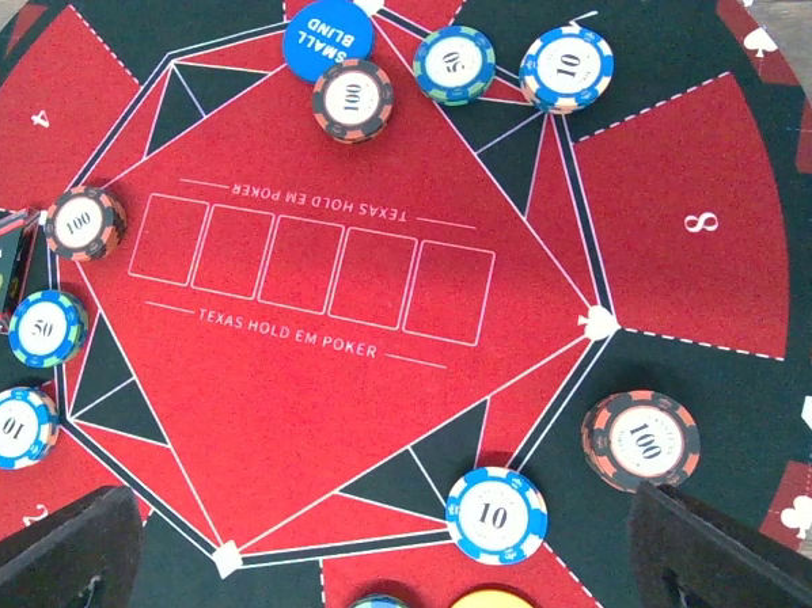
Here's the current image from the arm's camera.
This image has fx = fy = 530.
### Suppose the blue-and-white chip at column 496, row 509 is pushed on its right side, camera view. Does it slide toward the blue disc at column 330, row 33?
A. no
B. yes
B

### Rotate the picture 90 degrees clockwise. Does the blue disc end up above or below the blue-and-white chip at column 496, row 509?
A. below
B. above
B

